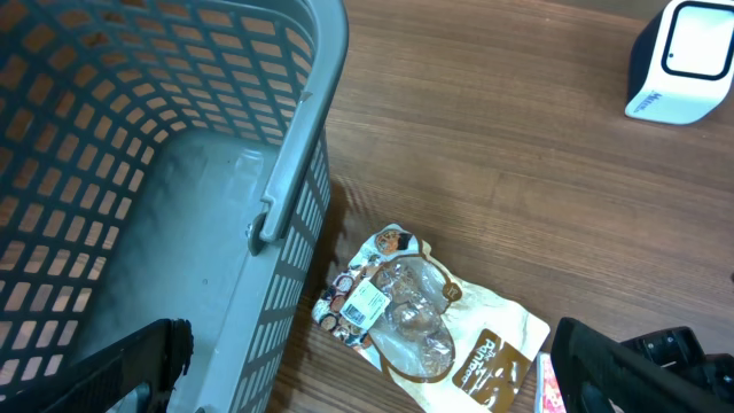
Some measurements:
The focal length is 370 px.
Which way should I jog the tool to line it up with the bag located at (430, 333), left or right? right
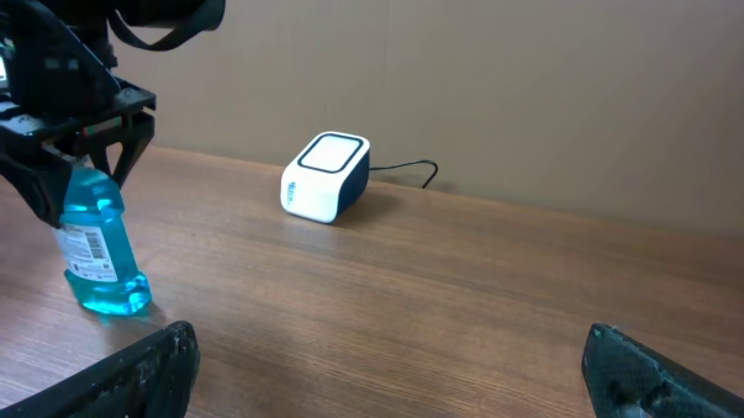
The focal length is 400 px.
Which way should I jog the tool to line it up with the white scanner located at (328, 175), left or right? left
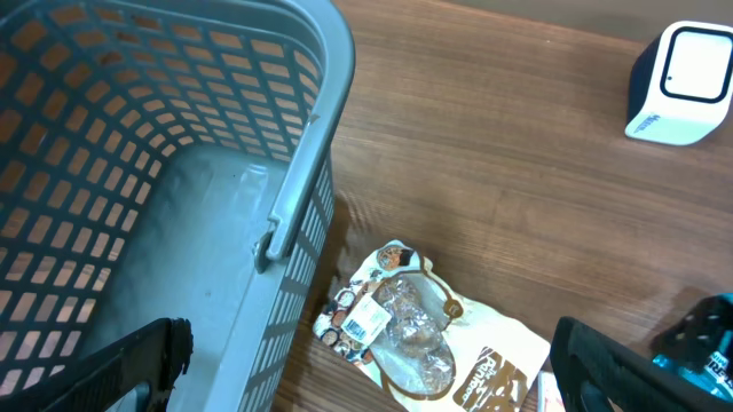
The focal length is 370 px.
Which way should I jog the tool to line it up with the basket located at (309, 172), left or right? left
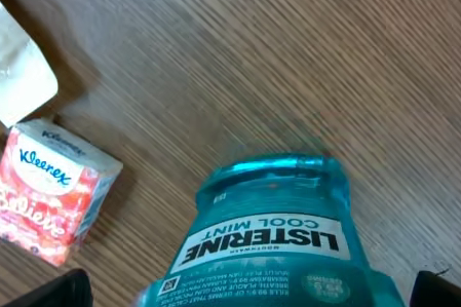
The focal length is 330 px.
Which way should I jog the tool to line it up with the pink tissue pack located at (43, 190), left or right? left
